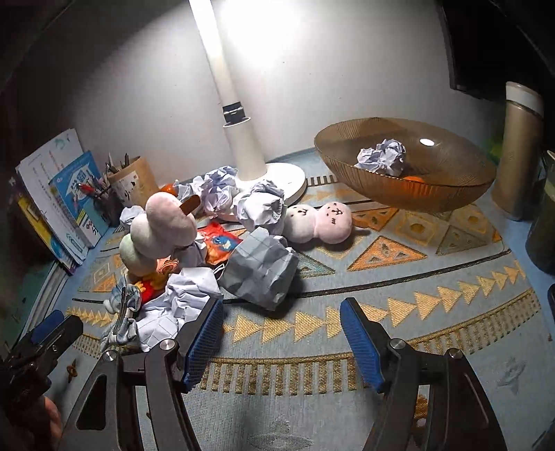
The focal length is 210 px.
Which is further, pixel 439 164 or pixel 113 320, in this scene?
pixel 439 164

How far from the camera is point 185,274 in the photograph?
170 millimetres

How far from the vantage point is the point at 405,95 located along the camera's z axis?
11.00 inches

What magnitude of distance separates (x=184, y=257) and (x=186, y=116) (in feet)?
1.026

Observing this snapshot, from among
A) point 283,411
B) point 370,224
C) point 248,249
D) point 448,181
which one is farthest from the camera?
point 448,181

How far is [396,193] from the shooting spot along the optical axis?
17.7 centimetres

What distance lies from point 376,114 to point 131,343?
0.492 metres

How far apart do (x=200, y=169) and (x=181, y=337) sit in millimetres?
410

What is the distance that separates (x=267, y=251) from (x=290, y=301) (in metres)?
0.052

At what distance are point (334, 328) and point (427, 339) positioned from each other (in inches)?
3.12

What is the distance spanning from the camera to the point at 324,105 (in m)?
0.319

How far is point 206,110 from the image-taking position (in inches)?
12.85

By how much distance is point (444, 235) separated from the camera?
0.631ft

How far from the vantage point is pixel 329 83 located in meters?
0.288

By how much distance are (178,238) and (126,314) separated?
0.295 feet

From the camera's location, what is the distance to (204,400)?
130mm

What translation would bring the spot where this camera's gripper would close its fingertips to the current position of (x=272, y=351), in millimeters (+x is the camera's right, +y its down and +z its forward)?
(-7, 47, 26)

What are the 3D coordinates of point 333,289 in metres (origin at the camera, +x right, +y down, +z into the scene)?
(0.047, 0.039, 0.185)

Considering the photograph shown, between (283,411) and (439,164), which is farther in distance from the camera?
(439,164)

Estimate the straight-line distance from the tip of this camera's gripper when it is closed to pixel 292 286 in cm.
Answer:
6.8

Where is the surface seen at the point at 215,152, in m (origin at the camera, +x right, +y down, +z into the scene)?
(-0.130, -0.187, 0.387)

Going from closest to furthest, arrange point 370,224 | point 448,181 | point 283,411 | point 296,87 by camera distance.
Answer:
point 283,411
point 370,224
point 448,181
point 296,87

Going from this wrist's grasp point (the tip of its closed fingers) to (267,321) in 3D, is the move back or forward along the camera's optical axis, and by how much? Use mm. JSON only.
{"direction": "forward", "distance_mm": 46}

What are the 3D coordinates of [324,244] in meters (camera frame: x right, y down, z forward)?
(0.048, -0.001, 0.226)

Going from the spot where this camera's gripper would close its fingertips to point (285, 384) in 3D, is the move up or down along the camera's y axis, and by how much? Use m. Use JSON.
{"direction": "down", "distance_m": 0.065}

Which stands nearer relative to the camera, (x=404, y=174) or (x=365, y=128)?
(x=404, y=174)

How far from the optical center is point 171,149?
376 mm
